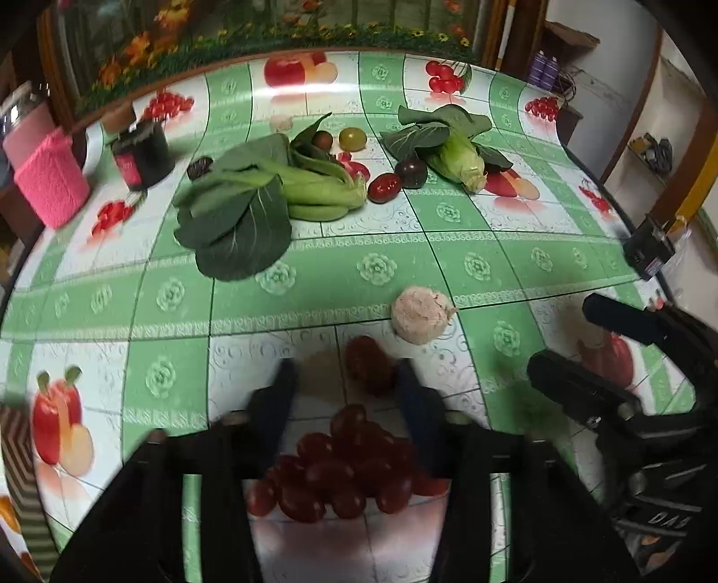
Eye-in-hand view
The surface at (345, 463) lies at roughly 4.1 inches from the camera.
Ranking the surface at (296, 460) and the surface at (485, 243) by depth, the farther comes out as the surface at (485, 243).
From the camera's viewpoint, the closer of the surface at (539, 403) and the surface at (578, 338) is the surface at (539, 403).
